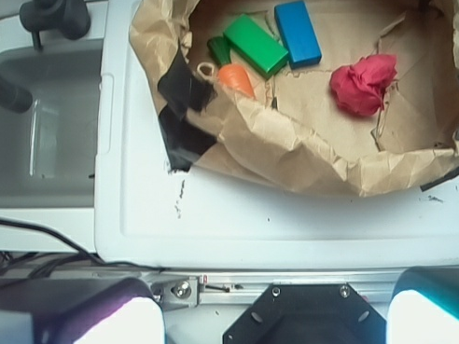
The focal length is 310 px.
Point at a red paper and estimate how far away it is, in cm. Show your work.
Position in the image: (363, 84)
Endpoints: (329, 86), (388, 86)
Apparent size = 388 - 329 = 59 px
Actual size: about 5.3 cm
Depth = focal length * actual size / apparent size = 310 * 5.3 / 59 = 27.8 cm
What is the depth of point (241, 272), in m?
0.295
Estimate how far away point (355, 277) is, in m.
0.291
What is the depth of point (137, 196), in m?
0.295
